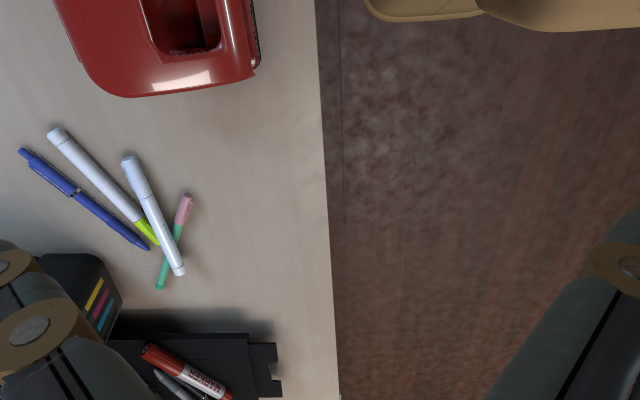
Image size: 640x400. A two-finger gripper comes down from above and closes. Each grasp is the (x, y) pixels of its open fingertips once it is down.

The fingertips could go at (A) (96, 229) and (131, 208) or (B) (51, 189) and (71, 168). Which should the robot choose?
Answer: B

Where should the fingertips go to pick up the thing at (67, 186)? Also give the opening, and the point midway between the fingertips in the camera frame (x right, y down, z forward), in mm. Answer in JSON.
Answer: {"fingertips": [[81, 210], [103, 194]], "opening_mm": 31, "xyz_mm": [-212, 2, 330]}

